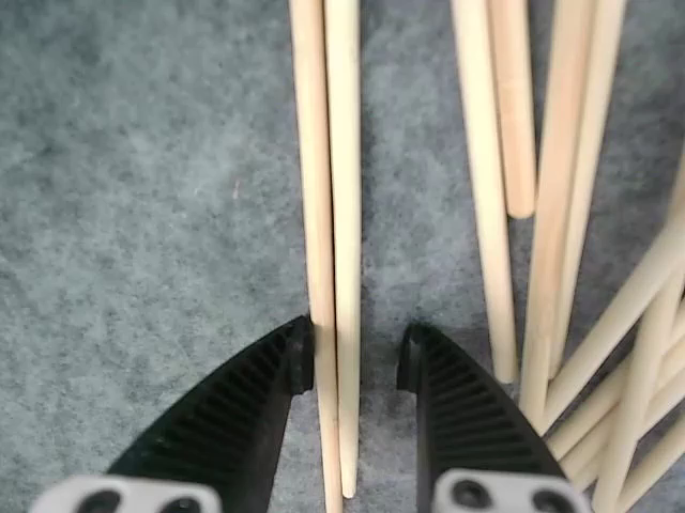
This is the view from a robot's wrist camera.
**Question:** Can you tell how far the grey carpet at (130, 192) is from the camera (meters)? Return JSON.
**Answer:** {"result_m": 0.110}

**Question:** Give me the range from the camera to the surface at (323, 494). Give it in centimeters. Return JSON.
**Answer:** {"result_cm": 15.5}

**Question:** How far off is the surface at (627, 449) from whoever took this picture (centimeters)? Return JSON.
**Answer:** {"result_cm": 12.5}

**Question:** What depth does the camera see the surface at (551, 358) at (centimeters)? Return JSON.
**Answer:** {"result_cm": 11.9}

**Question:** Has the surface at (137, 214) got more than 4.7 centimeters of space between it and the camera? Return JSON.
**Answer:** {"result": true}

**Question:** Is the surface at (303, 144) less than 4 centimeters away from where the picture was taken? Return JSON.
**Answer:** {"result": false}

